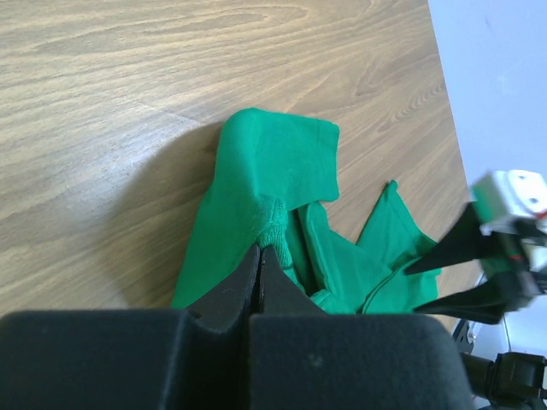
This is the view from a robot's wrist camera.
Between the point at [530, 26] and the point at [144, 306], the nearer to the camera turns out to be the point at [144, 306].
Between the point at [87, 295] and the point at [354, 345], the nearer to the camera turns out to be the point at [354, 345].
Between the point at [285, 178] and the point at [367, 306], the nearer to the camera turns out to be the point at [285, 178].
The distance from the camera to the point at [315, 261] is 33.1 cm.
